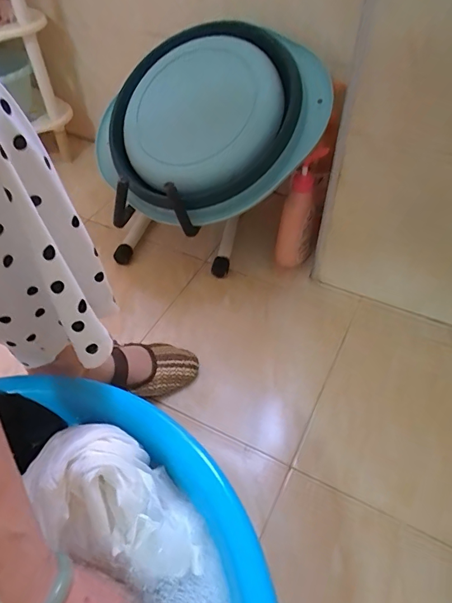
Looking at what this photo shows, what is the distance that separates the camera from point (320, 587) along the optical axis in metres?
0.466

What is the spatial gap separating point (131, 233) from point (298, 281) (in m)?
0.358

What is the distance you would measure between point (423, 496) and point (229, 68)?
72.6 cm

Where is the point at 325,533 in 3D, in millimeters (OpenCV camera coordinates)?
(120, 279, 500)

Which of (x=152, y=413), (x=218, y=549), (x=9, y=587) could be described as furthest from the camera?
(x=152, y=413)

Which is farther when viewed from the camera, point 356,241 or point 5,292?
point 356,241

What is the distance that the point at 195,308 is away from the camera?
750mm

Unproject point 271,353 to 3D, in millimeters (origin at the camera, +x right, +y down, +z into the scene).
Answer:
(74, 86, 681)

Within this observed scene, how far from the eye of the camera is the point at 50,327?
1.510 ft

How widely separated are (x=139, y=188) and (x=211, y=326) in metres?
0.262

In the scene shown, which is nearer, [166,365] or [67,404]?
[67,404]

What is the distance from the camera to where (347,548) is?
0.491 meters

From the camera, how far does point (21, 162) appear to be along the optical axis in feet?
1.058

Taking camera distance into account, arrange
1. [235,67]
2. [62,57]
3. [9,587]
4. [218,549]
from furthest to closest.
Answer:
[62,57] → [235,67] → [218,549] → [9,587]

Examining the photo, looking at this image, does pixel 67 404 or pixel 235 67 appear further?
pixel 235 67

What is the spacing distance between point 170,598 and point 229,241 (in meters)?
0.649

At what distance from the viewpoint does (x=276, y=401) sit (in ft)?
2.046

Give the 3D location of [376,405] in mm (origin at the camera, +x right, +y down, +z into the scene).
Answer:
(220, 153, 608)

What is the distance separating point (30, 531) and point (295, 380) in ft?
1.388

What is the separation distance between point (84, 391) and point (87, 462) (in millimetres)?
91

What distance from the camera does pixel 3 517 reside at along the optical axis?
294 mm

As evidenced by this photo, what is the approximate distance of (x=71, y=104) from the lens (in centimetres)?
108.3

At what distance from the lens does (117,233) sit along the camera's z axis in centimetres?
85.7
